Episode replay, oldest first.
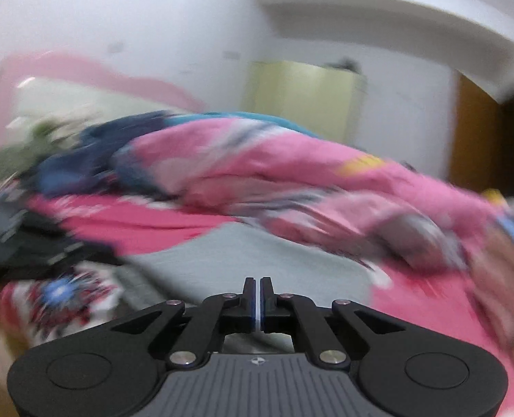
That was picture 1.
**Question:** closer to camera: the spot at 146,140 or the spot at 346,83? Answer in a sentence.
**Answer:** That would be the spot at 146,140.

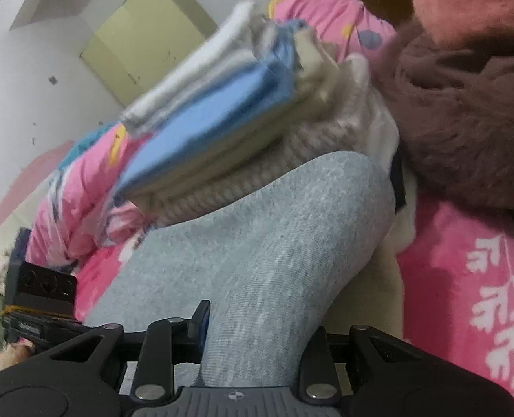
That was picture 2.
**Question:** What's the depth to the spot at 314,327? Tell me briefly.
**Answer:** Roughly 0.08 m.

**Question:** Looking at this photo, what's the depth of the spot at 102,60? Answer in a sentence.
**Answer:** Its depth is about 2.14 m.

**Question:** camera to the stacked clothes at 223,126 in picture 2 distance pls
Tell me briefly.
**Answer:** Depth: 0.21 m.

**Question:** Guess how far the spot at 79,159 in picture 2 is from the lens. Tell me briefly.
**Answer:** Approximately 0.78 m.

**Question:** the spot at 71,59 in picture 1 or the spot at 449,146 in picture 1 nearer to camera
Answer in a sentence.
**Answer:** It looks like the spot at 71,59 in picture 1 is nearer.

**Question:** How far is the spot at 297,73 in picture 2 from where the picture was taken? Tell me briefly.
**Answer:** 0.20 m, roughly.

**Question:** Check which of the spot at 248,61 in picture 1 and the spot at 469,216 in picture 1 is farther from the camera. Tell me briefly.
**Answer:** The spot at 248,61 in picture 1.

